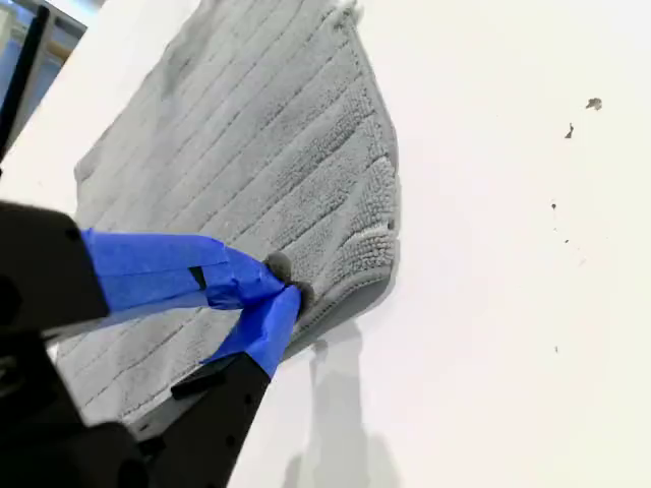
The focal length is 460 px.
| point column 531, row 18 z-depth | 14.9 cm |
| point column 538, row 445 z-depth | 10.9 cm |
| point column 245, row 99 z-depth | 26.0 cm |
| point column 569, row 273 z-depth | 11.6 cm |
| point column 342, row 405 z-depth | 15.1 cm |
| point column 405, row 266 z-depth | 15.1 cm |
